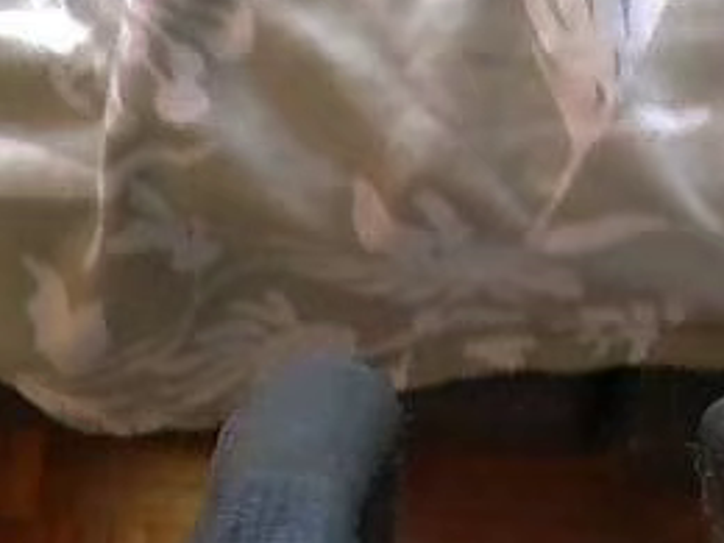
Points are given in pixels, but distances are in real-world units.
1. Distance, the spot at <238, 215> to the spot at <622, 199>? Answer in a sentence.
The straight-line distance between the spot at <238, 215> and the spot at <622, 199> is 3.8 inches.
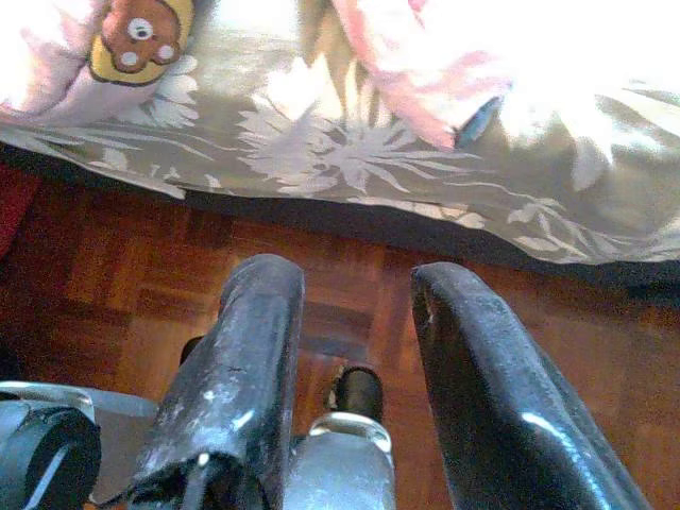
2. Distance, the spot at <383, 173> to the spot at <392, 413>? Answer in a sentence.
The straight-line distance between the spot at <383, 173> and the spot at <392, 413> is 17.2 inches.
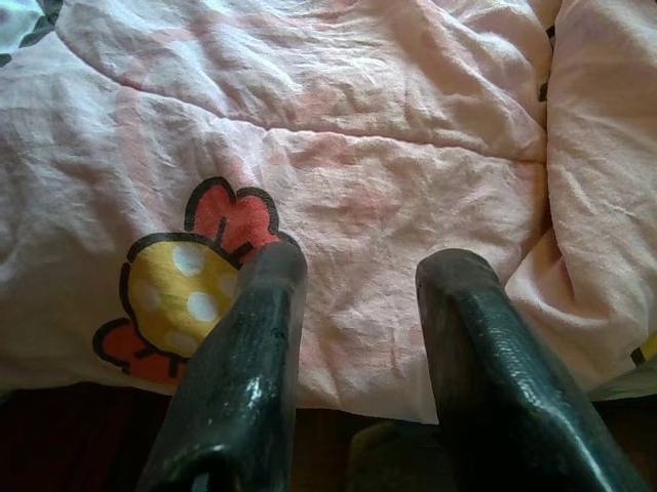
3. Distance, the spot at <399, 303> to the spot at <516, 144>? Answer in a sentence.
The straight-line distance between the spot at <399, 303> and the spot at <516, 144> is 3.4 inches.
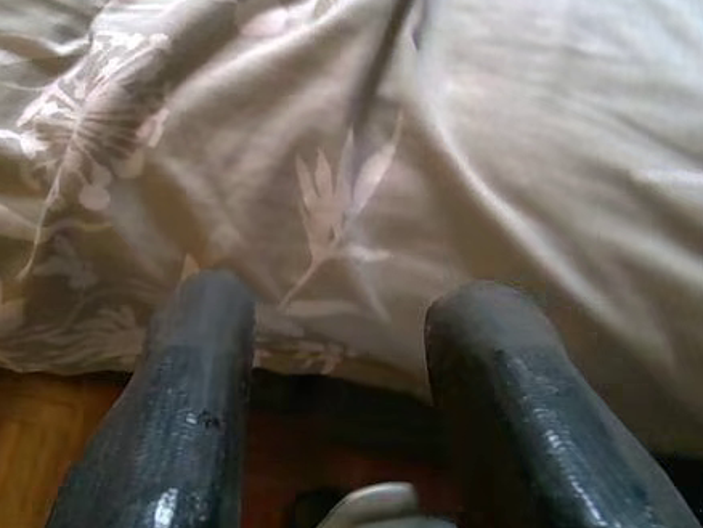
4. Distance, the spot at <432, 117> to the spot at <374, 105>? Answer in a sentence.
The straight-line distance between the spot at <432, 117> and the spot at <374, 105> is 0.9 inches.
